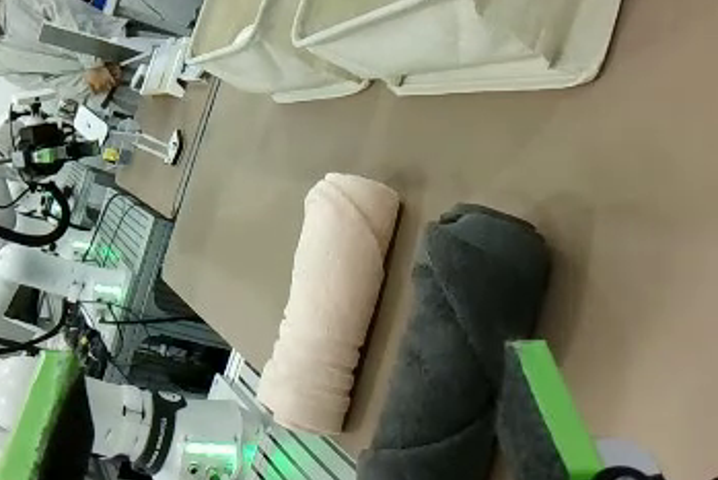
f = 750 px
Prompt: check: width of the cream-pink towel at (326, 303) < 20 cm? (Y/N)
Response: Y

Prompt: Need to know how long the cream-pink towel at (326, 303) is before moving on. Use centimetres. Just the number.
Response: 21.3

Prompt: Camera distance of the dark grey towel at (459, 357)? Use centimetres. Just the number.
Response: 41.6

